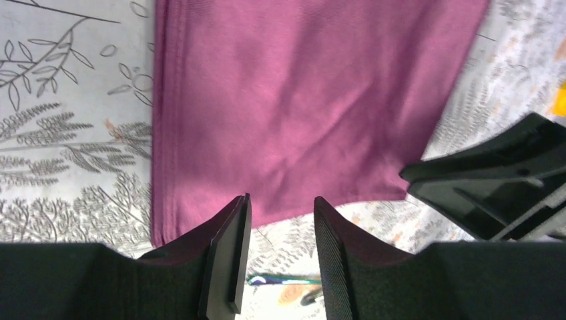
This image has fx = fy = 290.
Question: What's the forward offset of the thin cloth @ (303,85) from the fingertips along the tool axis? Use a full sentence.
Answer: Looking down the gripper's axis, the fingertips are behind the thin cloth @ (303,85) by 71 millimetres.

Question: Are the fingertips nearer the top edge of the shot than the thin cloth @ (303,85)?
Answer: No.

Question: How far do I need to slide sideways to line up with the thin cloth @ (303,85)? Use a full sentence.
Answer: For the fingers to line up with the thin cloth @ (303,85), the hand should shift 14 millimetres to the right.

